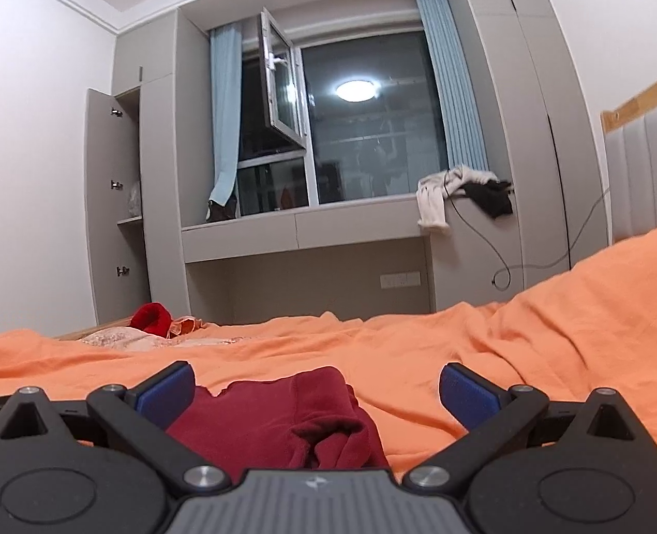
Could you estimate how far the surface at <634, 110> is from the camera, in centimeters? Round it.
97

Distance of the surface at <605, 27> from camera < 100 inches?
Yep

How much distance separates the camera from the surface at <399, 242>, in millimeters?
2324

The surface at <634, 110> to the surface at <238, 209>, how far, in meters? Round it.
2.35

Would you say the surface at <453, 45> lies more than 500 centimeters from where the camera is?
Nope

